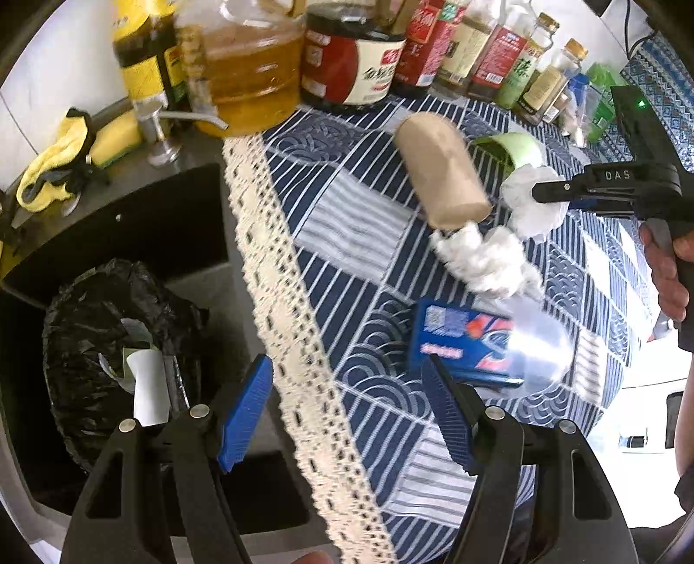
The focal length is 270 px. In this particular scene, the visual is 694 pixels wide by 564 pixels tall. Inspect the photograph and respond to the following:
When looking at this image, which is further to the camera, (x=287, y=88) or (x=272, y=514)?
(x=287, y=88)

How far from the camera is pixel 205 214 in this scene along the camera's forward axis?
25.9 centimetres

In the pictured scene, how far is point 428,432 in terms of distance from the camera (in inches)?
6.27

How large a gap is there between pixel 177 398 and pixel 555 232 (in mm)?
423

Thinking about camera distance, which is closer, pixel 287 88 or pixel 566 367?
pixel 566 367

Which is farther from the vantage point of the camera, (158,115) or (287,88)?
(287,88)

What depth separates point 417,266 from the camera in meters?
0.199

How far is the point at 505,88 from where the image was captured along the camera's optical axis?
291mm

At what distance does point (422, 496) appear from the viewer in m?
0.140

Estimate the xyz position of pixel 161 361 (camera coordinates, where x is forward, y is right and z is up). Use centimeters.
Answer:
(23.7, -20.5, -8.6)

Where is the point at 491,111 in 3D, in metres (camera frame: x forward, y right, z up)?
(0.310, 0.220, 0.265)

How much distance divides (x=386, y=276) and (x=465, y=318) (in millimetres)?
63

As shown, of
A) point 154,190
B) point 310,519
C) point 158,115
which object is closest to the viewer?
point 310,519

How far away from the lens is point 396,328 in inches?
7.11

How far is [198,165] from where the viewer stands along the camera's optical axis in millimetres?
203

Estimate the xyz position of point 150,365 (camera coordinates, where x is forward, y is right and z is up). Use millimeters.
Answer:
(222, -210, -87)

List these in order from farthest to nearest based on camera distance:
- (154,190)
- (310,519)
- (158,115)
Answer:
(154,190) → (158,115) → (310,519)

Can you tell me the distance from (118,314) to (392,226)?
0.356m

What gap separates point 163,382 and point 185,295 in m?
0.149

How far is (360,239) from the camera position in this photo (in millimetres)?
198

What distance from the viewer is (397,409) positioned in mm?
162

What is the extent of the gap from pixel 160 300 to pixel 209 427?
0.607 feet

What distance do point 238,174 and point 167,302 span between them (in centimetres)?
12.9
